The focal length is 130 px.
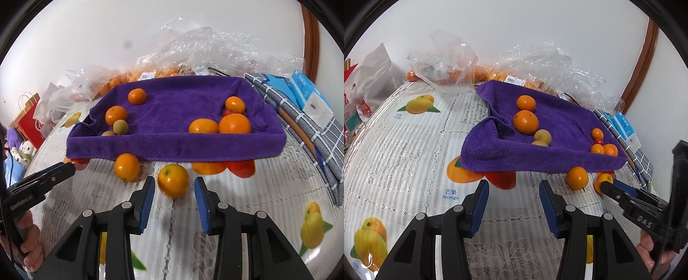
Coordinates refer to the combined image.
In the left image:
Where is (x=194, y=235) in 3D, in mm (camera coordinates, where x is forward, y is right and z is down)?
(104, 19, 83)

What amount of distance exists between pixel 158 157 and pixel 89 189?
0.352ft

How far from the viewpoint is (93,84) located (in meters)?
0.301

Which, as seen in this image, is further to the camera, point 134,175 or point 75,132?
point 75,132

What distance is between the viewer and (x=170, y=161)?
0.535 ft

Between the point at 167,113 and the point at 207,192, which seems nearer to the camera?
the point at 207,192

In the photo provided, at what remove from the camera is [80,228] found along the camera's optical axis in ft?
0.154

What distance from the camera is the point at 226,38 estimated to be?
29.0 cm

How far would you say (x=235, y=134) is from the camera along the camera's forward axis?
13.4 centimetres

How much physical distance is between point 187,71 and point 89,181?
0.344 m

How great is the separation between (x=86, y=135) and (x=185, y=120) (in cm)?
18.1

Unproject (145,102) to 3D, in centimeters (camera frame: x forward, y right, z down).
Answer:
(27.2, -6.4, -9.6)

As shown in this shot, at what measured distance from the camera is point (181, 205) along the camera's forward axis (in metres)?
0.127

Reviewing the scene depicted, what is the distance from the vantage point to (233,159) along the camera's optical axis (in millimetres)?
149

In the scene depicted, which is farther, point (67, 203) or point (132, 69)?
point (132, 69)

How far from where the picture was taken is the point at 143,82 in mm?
294

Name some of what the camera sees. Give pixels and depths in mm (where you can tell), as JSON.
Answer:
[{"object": "tablecloth", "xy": [269, 194], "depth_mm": 116}, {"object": "loose orange", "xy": [173, 180], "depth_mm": 115}, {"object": "small red fruit", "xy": [227, 112]}]

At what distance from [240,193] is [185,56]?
0.391 m
